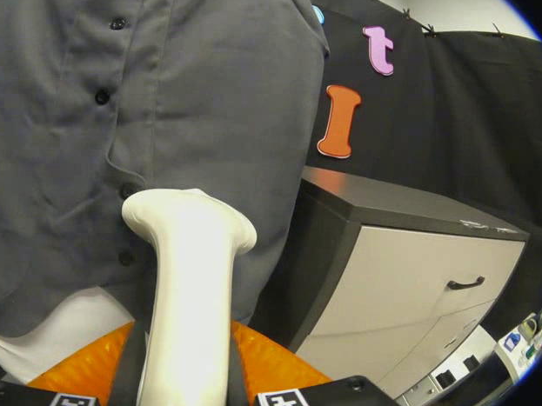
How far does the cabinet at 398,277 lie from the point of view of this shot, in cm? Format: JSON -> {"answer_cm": 30.5}
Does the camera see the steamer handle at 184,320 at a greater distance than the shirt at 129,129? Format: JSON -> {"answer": false}
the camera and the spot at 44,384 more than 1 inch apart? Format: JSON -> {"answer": true}
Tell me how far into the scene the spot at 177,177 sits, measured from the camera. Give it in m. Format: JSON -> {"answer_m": 0.273}
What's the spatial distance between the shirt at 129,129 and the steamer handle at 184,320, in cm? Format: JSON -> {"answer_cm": 22.3}
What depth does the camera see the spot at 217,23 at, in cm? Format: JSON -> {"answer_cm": 25.6}
